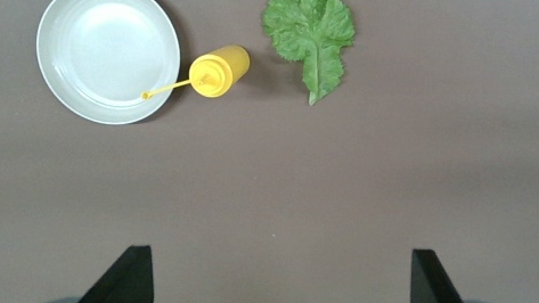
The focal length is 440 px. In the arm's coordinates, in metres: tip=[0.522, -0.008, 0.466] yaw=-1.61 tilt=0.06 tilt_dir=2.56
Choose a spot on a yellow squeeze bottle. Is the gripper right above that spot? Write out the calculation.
Yellow squeeze bottle: at (220, 71)
Where the gripper would land: (314, 87)
Offset right in the picture ≈ -0.098 m
Offset up in the picture ≈ 0.037 m
Picture right, in the arm's axes = (cos(yaw), sin(yaw)) = (cos(-1.61), sin(-1.61)) = (-0.039, -0.999)
Picture up, in the arm's axes = (-sin(yaw), cos(yaw)) = (0.999, -0.039)
Move = offset right × picture right + offset up × picture up = -0.098 × (-0.039, -0.999) + 0.037 × (0.999, -0.039) = (0.041, 0.096) m
New position = tip + move = (0.522, -0.008) + (0.041, 0.096) = (0.563, 0.088) m
Distance to move = √(0.041² + 0.096²) = 0.104 m
Lined up (within 0.02 m)? 0.104 ≥ 0.02, so no
